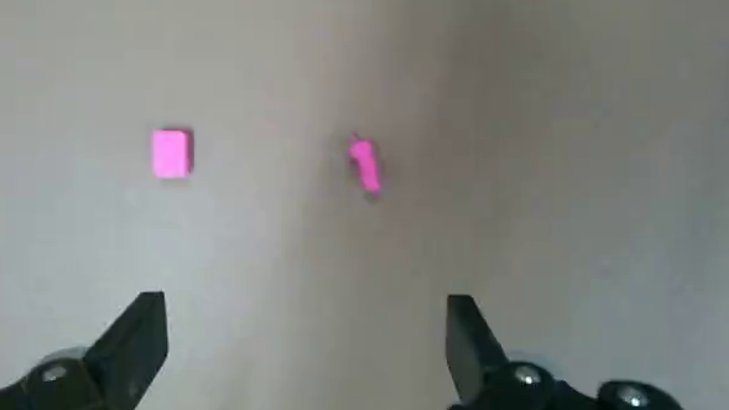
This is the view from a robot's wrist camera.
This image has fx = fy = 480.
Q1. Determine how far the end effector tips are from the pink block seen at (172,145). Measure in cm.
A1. Estimated at 23.0 cm.

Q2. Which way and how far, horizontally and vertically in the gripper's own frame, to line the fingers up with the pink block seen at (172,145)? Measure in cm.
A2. The gripper should go 11.4 cm to the left and 2.6 cm up.

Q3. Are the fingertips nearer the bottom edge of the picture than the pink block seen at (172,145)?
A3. Yes.

